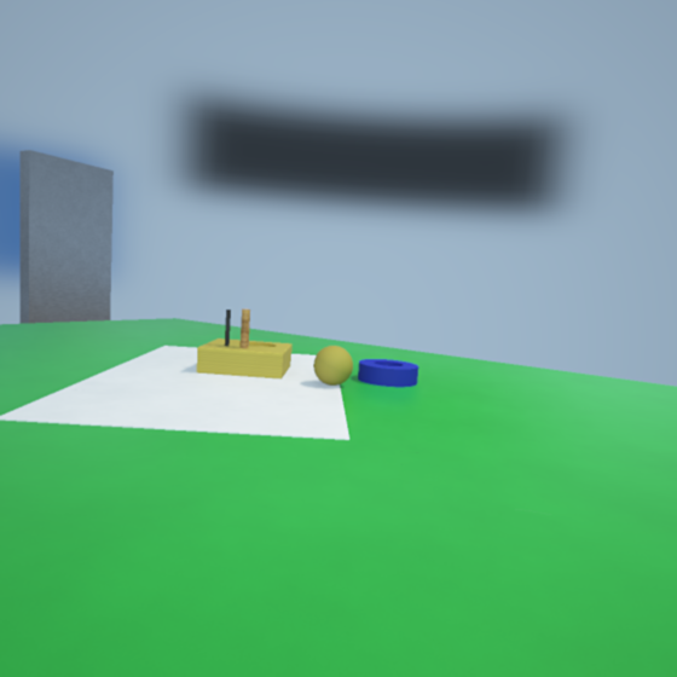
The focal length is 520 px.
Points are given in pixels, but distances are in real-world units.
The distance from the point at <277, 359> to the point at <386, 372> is 4.4 inches.
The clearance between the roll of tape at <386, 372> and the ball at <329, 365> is 1.0 inches.
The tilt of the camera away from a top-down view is 84°.
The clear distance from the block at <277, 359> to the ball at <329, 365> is 1.3 inches.
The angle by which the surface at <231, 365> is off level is 90°.
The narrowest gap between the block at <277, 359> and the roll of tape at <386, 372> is 3.1 inches.
